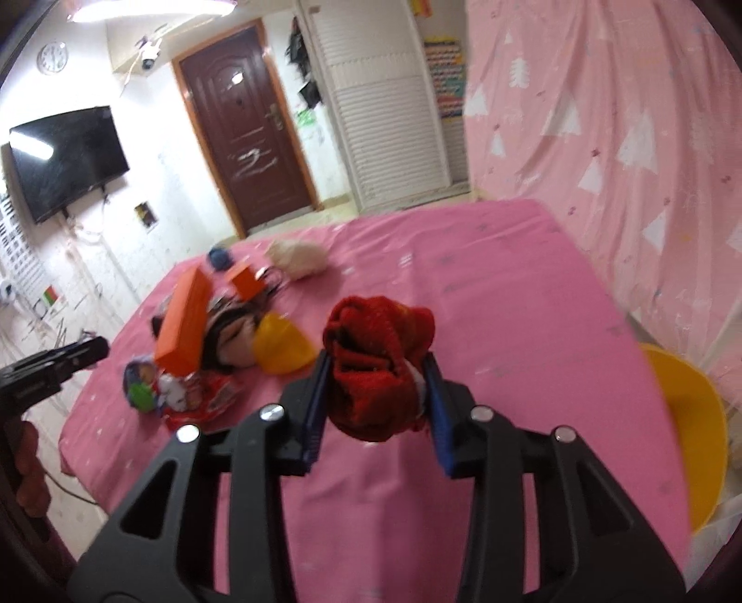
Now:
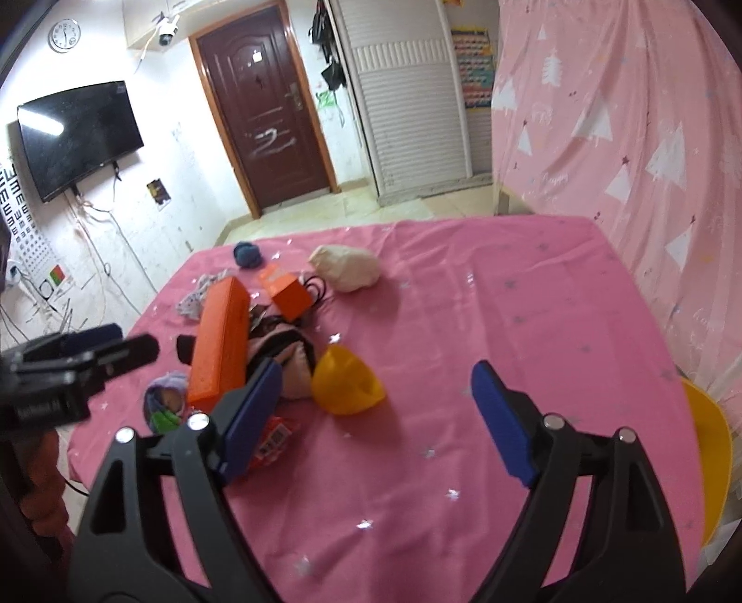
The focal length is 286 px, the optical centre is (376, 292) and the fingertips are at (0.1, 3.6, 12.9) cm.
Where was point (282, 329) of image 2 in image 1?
[233, 306]
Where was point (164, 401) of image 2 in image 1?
[141, 374]
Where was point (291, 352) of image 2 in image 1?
[241, 324]
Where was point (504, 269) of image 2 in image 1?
[442, 248]
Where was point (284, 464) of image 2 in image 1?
[231, 420]
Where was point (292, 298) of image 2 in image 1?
[246, 282]
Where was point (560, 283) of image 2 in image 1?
[497, 254]
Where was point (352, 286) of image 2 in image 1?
[300, 272]
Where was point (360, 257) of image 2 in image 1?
[307, 246]
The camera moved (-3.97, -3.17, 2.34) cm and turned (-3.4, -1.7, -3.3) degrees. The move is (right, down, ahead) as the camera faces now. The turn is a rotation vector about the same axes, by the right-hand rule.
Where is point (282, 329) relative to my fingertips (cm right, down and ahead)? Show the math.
In image 1: (233, 306)
Lens distortion: small
With the camera's turn undone = (233, 306) rotated by (3.4, 1.7, 3.3) degrees = (243, 281)
Disparity in y = 281 − 329 = -48 px
Pixels from centre = 281 − 292 = -11 px
Depth = (focal length × move down − pixels from centre × move ahead) ÷ disparity = (286 × (-3.17) − (-11) × 2.34) ÷ (-48) = (-906.62 − (-25.74)) ÷ (-48) = -880.88 ÷ (-48) = 18.4 cm
Right of the camera ≈ -6.3 cm
Down from the camera ≈ 2.4 cm
Offset = (right, down, depth) − fingertips = (-6.3, 2.4, 18.4) − (0.1, 3.6, 12.9) = (-6.4, -1.2, 5.5) cm
Is that point where the fingertips would close? no
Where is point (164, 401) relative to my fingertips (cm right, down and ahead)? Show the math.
In image 1: (141, 374)
Lens distortion: too large to triangulate
Estimated depth ≈ 15.2 cm
Right of the camera ≈ -15.2 cm
Down from the camera ≈ 7.8 cm
Offset = (right, down, depth) − fingertips = (-15.2, 7.8, 15.2) − (0.1, 3.6, 12.9) = (-15.3, 4.2, 2.3) cm
Is that point where the fingertips would close? no
